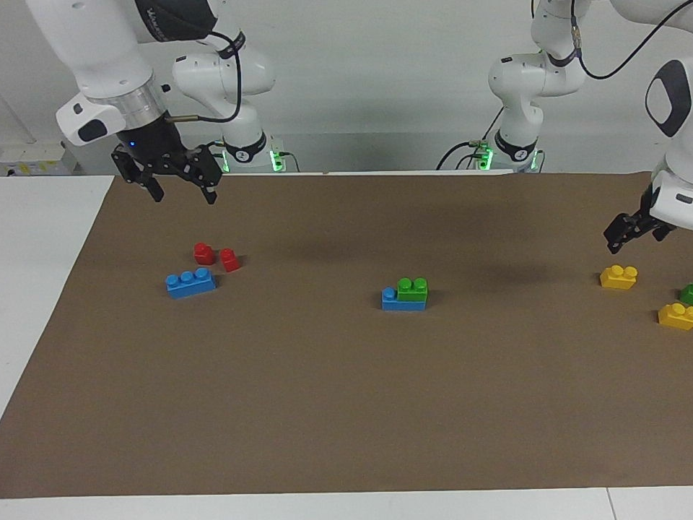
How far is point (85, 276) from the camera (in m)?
1.027
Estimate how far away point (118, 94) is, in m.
0.529
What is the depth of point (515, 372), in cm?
91.7
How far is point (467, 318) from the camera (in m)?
0.988
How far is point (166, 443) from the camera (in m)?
0.823
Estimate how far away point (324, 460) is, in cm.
81.2
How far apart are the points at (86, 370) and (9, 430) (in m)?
0.152
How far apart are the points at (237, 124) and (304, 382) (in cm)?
73.1
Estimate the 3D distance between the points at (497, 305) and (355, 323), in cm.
32.5
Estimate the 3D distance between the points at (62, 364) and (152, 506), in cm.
36.2
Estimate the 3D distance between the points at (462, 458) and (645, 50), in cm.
164.0
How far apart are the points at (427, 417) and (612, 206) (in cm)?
76.0
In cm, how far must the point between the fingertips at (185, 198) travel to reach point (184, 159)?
10.3
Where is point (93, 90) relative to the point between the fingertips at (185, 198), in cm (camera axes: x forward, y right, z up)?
-20.6, -1.6, 9.9
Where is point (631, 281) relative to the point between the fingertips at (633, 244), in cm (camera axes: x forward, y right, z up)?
19.6, 10.5, -7.7
